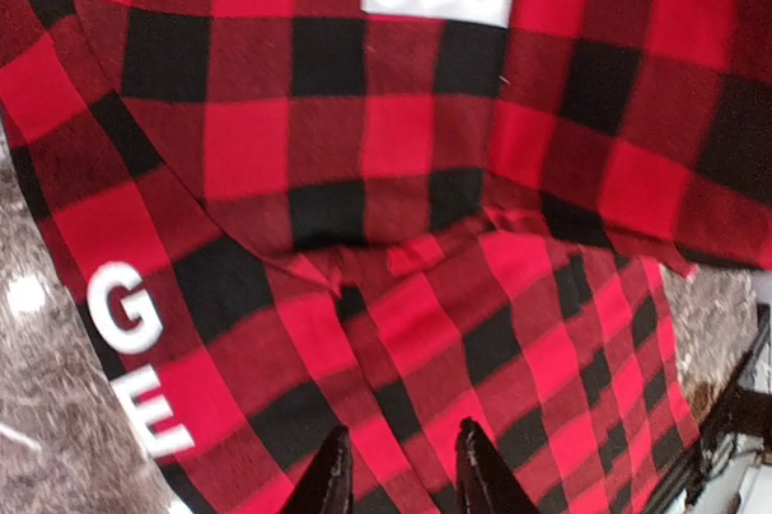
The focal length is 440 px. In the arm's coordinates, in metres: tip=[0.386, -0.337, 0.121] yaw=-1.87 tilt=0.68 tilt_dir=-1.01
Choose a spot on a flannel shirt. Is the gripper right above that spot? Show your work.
Flannel shirt: pixel (337, 190)
Going straight down, the gripper lands at: (296, 351)
Error right in the image ≈ 0.021 m
Error up in the image ≈ 0.072 m
Image right, in the arm's axes = (cos(yaw), sin(yaw)) = (cos(-1.87), sin(-1.87)) = (-0.295, -0.956)
Image up, in the arm's axes = (-sin(yaw), cos(yaw)) = (0.956, -0.295)
Move = error right × image right + error up × image up = 0.021 × (-0.295, -0.956) + 0.072 × (0.956, -0.295) = (0.063, -0.041) m
Goal = tip + move = (0.386, -0.337) + (0.063, -0.041) = (0.449, -0.378) m
Distance to move = √(0.063² + (-0.041)²) = 0.075 m
Lined up (within 0.02 m)? 0.075 ≥ 0.02, so no
